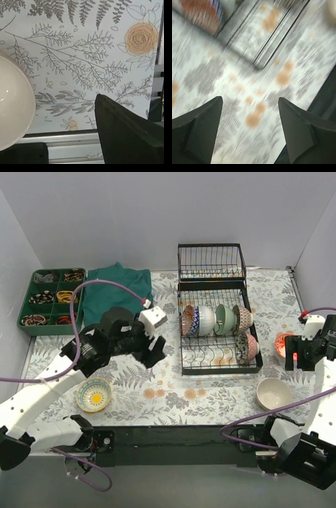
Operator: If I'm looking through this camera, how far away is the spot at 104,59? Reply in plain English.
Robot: Somewhere near 32.1 cm.
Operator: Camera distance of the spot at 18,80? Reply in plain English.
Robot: Close to 29.5 cm.
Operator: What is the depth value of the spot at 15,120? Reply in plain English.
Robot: About 27.9 cm.
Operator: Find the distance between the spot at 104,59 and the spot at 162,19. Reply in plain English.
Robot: Around 8.3 cm, point to point.
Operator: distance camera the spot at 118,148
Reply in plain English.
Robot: About 11.4 cm.
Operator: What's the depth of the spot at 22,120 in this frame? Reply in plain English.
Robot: Approximately 27.1 cm.
